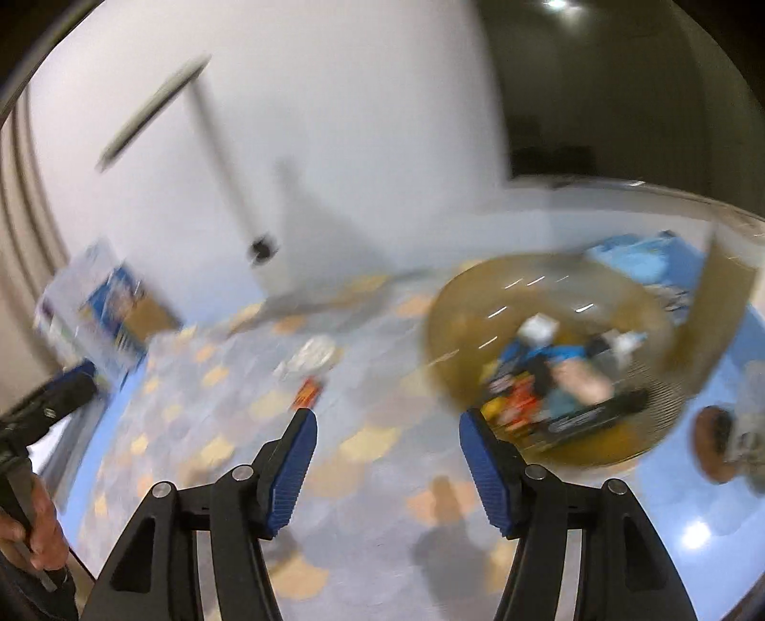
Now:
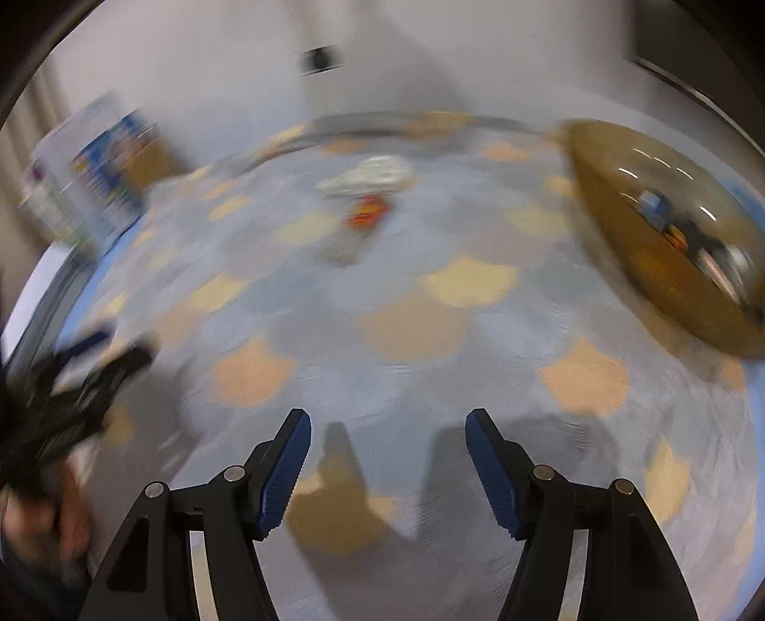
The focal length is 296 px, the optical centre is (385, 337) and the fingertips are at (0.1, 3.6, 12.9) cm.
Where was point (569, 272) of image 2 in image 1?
[441, 423]
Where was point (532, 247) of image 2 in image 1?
[416, 407]
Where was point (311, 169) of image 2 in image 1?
[269, 349]
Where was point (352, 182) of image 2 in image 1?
[296, 367]
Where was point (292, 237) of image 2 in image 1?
[260, 413]
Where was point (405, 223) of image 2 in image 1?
[331, 400]
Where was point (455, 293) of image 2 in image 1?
[359, 452]
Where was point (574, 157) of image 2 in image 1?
[429, 334]
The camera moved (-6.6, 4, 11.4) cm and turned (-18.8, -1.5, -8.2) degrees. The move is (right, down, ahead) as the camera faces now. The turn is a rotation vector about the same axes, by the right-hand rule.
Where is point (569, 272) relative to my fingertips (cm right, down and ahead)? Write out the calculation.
Same point in image 1: (441, 423)
Lens distortion: too large to triangulate
Estimated depth ≈ 16.1 cm
Right of the camera ≈ 11.8 cm
Down from the camera ≈ -4.3 cm
Offset = (right, down, depth) - fingertips = (11.8, -4.3, 16.1) - (0.1, 3.6, 12.9) = (11.7, -7.9, 3.2) cm
Between the fingers? no
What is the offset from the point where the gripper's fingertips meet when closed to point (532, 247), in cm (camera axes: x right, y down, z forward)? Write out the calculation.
Same point in image 1: (416, 407)
Lens distortion: too large to triangulate
Estimated depth ≈ 17.6 cm
Right of the camera ≈ 10.0 cm
Down from the camera ≈ -6.1 cm
Offset = (right, down, depth) - fingertips = (10.0, -6.1, 17.6) - (0.1, 3.6, 12.9) = (9.9, -9.7, 4.7) cm
Between the fingers? no
